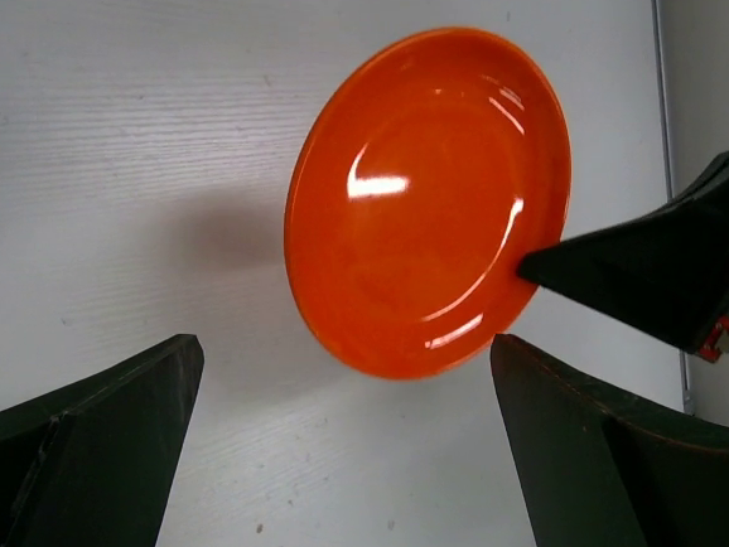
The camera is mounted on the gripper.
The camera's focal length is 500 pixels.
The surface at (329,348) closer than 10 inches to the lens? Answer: Yes.
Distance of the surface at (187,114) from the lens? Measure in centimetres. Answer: 28.4 centimetres.
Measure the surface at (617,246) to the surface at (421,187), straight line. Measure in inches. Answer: 4.1 inches.
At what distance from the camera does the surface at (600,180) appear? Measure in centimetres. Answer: 52.1 centimetres.
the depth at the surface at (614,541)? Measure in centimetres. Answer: 7.8 centimetres.
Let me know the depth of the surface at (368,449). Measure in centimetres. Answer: 35.4 centimetres.
